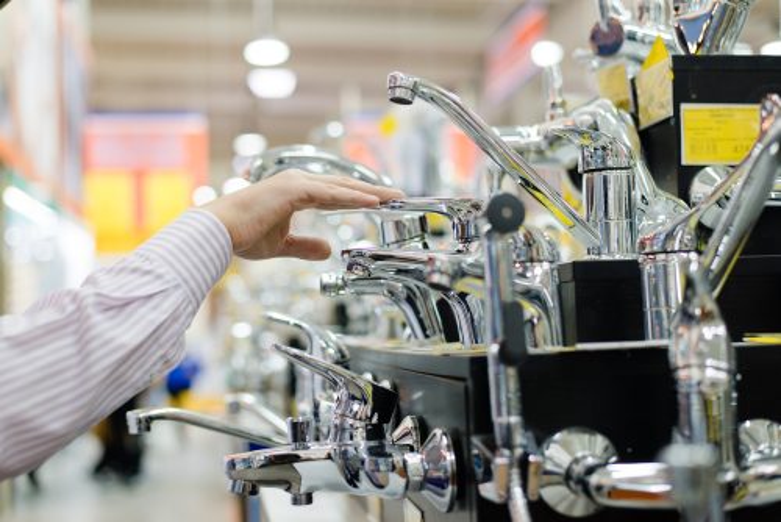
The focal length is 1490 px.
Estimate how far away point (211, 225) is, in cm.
127.1
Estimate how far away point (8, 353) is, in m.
1.214
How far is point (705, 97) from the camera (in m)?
1.507
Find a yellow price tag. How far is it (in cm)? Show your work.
Location: (717, 133)
Opposite edges: (681, 143), (758, 122)
Apparent size = √((758 - 681)² + (143 - 122)²) = 80 px
Real size ≈ 8.0 cm
Depth = focal length × real size / apparent size = 1490 × 8.0 / 80 = 149.0 cm
